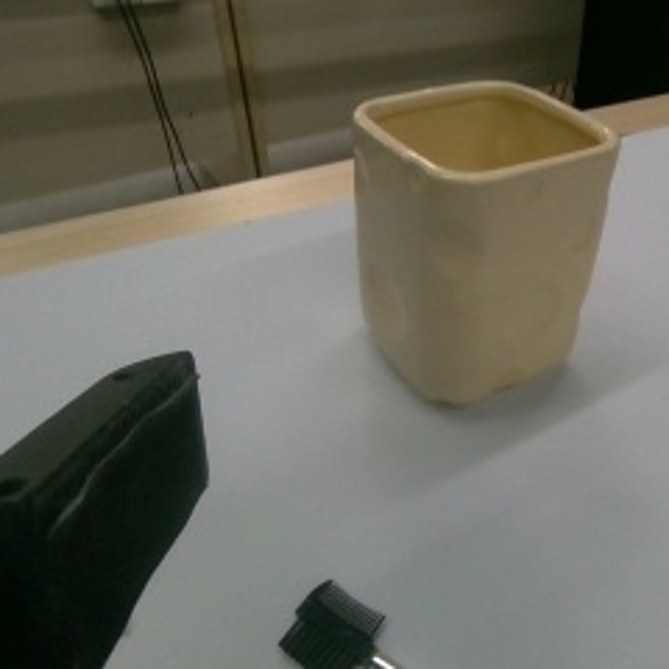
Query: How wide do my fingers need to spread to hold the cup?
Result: 9.6cm
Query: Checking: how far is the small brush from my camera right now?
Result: 18.5cm
